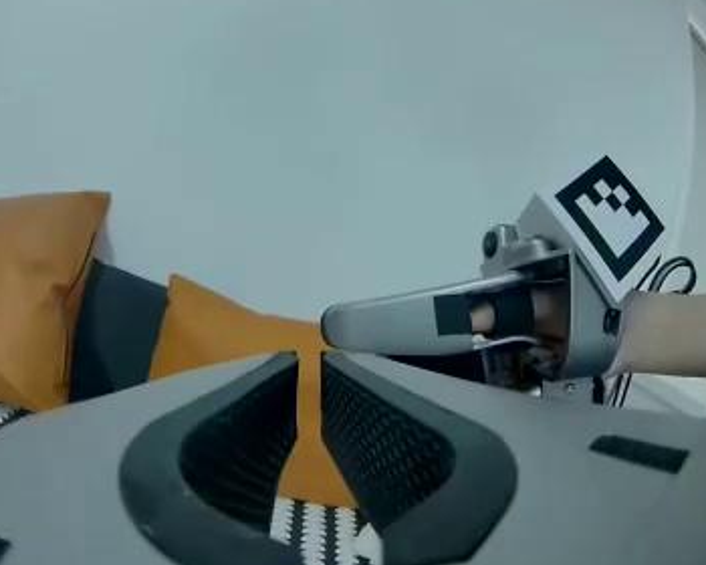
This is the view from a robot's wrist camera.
**Tell me how far it is between the spot at pixel (392, 89) and the spot at pixel (575, 89). Report lengths in cm. Number only.**
57.5

**depth check: the spot at pixel (79, 303) vs the spot at pixel (575, 89), which is farther**
spot at pixel (575, 89)

**distance from camera to the spot at pixel (418, 271) (cm)? Number only.**
75.7

